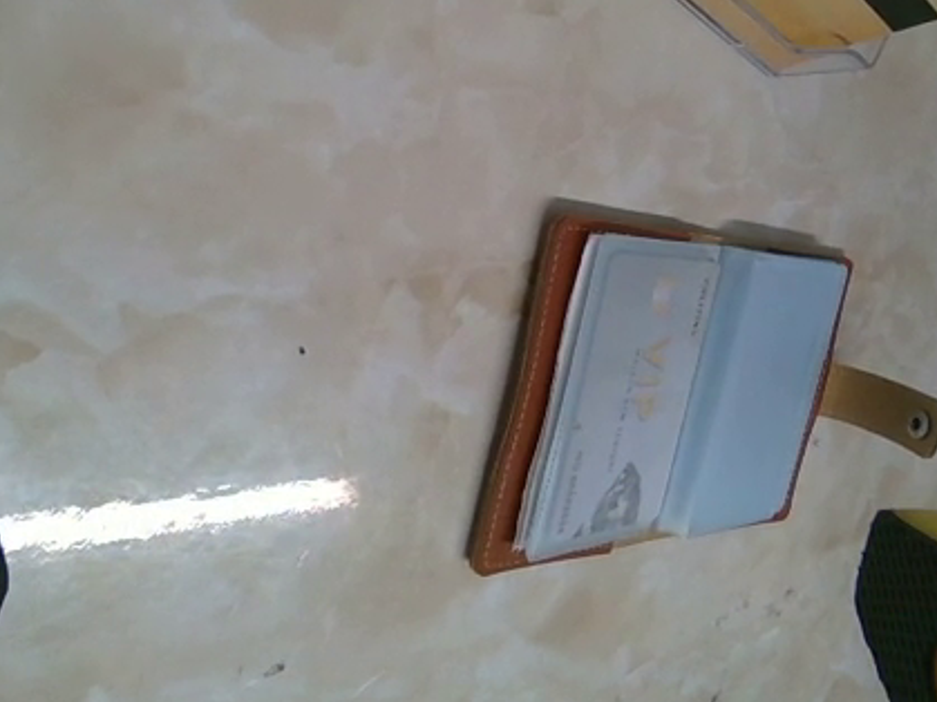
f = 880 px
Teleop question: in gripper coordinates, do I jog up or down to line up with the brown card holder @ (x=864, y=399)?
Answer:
Down.
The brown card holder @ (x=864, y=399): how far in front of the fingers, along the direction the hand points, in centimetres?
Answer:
19.7 centimetres.
